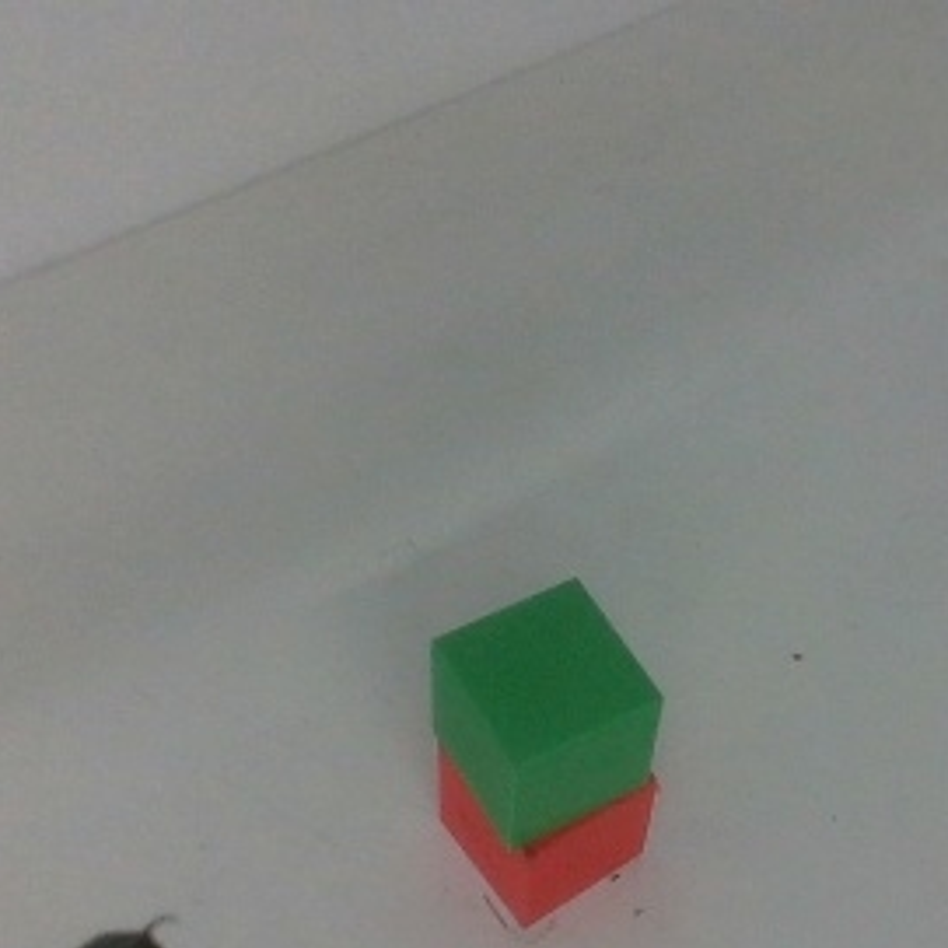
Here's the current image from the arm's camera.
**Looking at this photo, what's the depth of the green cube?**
18.0 inches

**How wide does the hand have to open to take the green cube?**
2.6 inches

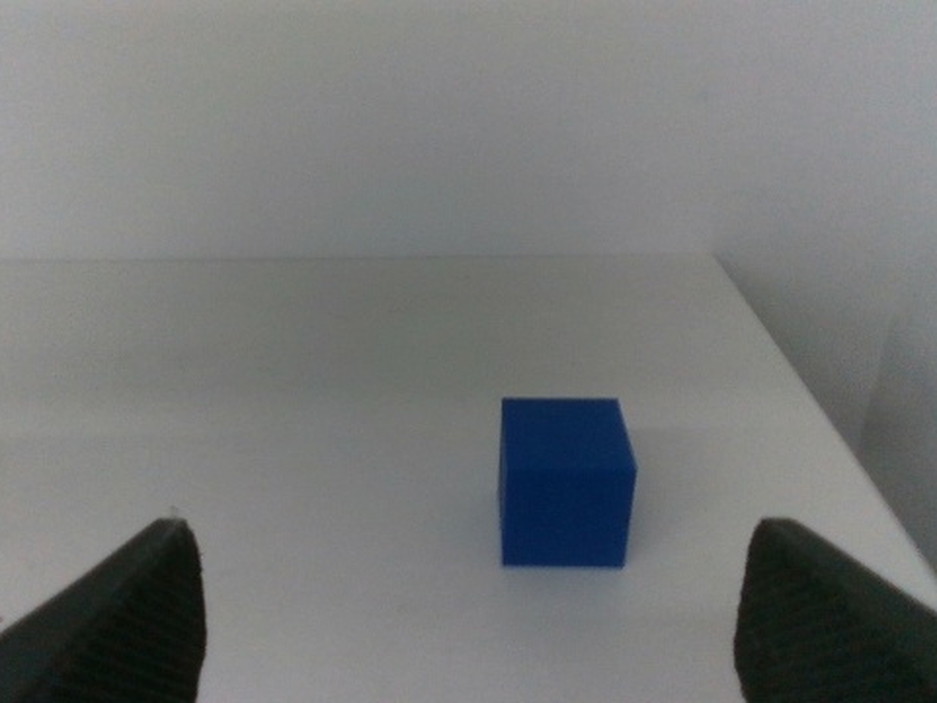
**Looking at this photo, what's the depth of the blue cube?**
13.4 inches

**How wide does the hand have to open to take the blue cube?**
2.0 inches

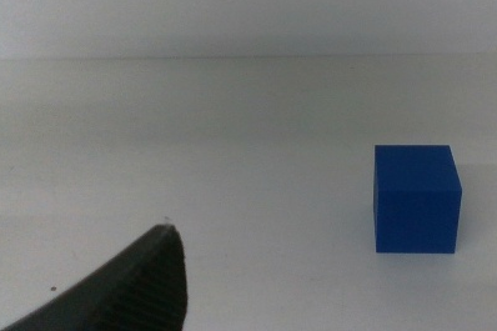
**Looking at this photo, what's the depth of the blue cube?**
13.1 inches

